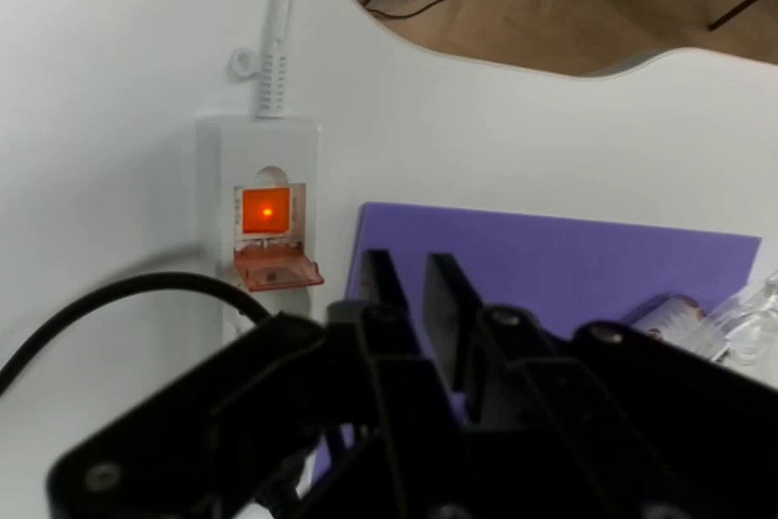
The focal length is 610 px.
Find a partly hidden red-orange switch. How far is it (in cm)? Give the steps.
Pixel: (265, 201)
Endpoints: (242, 210), (289, 210)
Size in the image = 289 - 242 = 47 px
Real size ≈ 2.1 cm
Distance = focal length · real size / size in the image = 610 · 2.1 / 47 = 27.3 cm
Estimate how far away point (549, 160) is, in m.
0.358
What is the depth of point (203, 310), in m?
0.307
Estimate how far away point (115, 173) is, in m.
0.275
